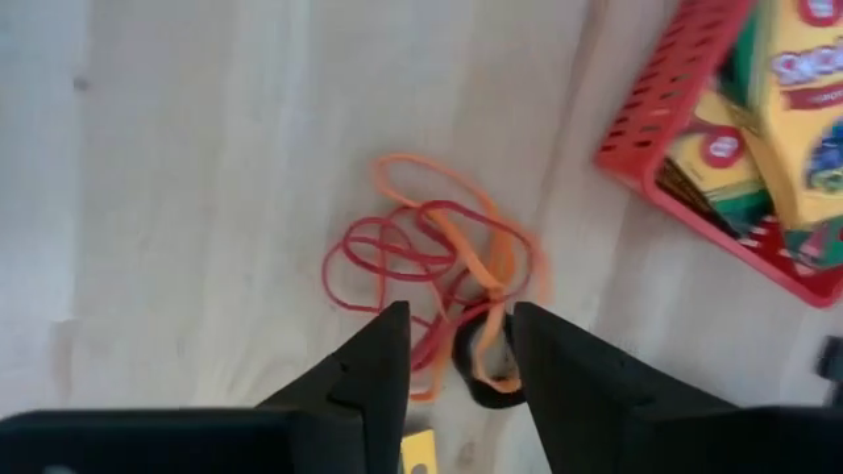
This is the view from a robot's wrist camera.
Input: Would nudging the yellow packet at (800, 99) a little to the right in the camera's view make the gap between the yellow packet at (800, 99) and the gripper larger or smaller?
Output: larger
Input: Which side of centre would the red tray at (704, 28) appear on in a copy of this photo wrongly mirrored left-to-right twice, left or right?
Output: right
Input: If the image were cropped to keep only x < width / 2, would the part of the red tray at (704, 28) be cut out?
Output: yes
